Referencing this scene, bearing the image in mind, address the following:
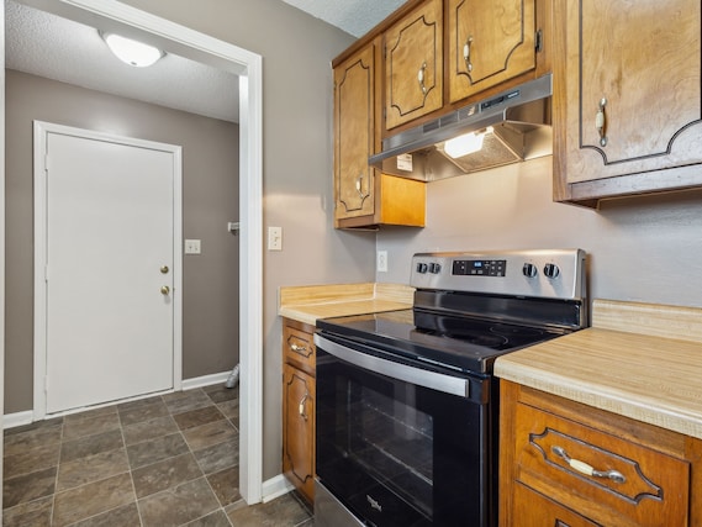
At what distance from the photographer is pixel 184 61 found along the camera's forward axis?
7.49 ft

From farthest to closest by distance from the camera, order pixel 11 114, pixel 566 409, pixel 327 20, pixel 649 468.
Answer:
pixel 11 114, pixel 327 20, pixel 566 409, pixel 649 468

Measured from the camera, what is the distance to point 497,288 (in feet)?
4.40

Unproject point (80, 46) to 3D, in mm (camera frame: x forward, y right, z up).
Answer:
(2163, -1593, 1285)

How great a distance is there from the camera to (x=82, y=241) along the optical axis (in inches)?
105

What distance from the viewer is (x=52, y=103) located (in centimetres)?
256

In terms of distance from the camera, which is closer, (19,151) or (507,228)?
(507,228)

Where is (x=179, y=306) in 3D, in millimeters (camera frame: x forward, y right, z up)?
(3022, -1427, -361)

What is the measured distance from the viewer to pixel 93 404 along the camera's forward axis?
2.72 meters

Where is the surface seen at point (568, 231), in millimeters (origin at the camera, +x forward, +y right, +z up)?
(1281, 809, 119)

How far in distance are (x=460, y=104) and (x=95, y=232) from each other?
8.88 feet

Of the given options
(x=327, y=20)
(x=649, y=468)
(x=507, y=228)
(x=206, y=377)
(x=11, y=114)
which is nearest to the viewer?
(x=649, y=468)

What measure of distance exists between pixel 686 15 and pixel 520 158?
25.6 inches

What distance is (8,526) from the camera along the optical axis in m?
1.53

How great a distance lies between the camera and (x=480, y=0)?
1208 millimetres

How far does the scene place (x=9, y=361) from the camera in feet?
8.04

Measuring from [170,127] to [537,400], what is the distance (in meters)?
3.26

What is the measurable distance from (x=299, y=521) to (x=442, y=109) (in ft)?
5.96

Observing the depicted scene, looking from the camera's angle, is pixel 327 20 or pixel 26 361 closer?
pixel 327 20

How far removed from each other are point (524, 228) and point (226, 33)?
1564mm

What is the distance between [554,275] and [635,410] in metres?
0.66

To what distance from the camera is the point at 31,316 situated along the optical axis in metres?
2.51

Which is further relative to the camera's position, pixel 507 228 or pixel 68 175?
pixel 68 175
